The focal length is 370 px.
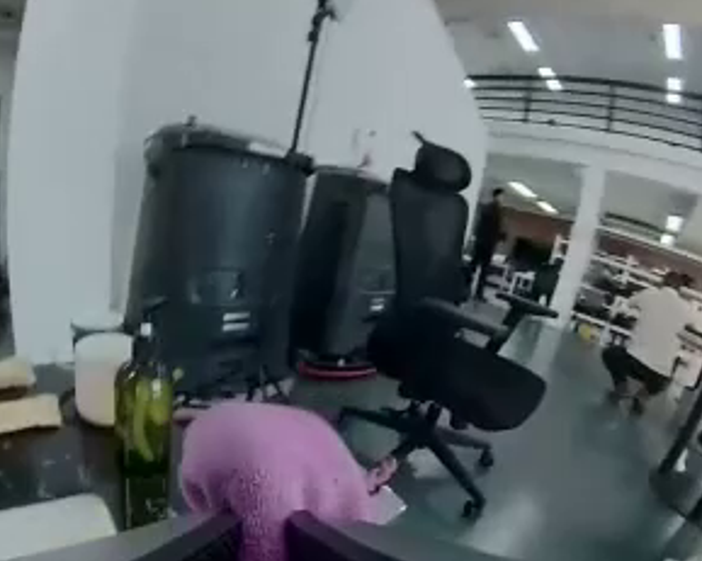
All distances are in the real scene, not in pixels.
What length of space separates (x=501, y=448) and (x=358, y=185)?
56.12 inches

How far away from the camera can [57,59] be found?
22.52 inches

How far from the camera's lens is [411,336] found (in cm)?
114.5

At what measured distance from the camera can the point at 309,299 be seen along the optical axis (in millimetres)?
1821

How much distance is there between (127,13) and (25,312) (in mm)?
735

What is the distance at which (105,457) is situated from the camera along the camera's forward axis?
0.314 metres

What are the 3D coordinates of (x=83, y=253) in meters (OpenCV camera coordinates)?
(-0.614, -0.081, 0.716)

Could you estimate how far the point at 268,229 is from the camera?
123.5 centimetres

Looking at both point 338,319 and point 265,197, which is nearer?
point 265,197

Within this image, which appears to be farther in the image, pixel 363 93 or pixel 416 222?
pixel 363 93

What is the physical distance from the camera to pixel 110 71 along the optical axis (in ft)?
2.189

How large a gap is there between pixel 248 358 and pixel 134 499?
1046 mm

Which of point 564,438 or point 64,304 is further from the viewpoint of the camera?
point 564,438

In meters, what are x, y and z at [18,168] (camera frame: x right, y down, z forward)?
(-0.672, -0.266, 0.567)

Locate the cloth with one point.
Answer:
(256, 547)

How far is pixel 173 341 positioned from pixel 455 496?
1.193 metres

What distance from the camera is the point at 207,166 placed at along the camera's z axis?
106.8 centimetres

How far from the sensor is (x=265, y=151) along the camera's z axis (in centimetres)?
109.8
